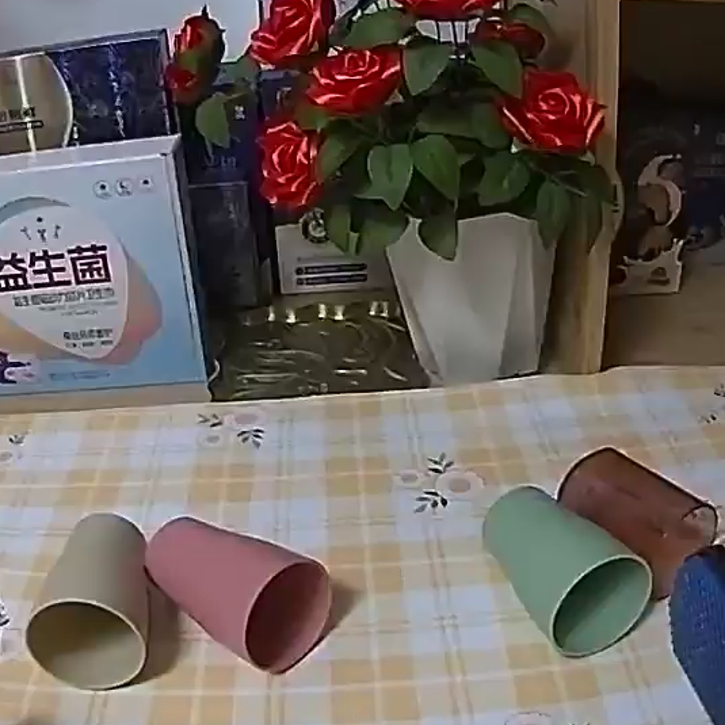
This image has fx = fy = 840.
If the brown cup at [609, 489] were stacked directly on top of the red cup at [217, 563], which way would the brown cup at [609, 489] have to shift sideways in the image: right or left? left
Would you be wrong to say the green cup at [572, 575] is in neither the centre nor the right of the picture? yes
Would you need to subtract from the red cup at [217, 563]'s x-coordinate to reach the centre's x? no
